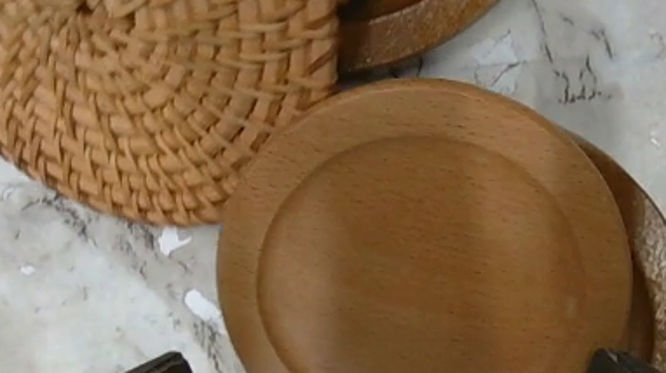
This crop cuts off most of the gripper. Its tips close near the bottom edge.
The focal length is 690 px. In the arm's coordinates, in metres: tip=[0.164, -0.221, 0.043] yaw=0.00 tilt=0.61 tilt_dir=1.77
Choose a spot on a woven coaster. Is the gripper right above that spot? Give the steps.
Woven coaster: at (117, 13)
Where the gripper would land: (396, 356)
Error right in the picture ≈ -0.057 m
Error up in the picture ≈ 0.074 m
Picture right, in the arm's axes = (cos(yaw), sin(yaw)) = (cos(0.00), sin(0.00)) = (1.000, 0.000)
Picture up, in the arm's axes = (-sin(yaw), cos(yaw)) = (0.000, 1.000)
Move = error right × picture right + error up × picture up = -0.057 × (1.000, 0.000) + 0.074 × (0.000, 1.000) = (-0.057, 0.074) m
New position = tip + move = (0.164, -0.221) + (-0.057, 0.074) = (0.107, -0.147) m
Length of the move = √((-0.057)² + 0.074²) = 0.093 m
Lined up (within 0.02 m)? 0.093 ≥ 0.02, so no
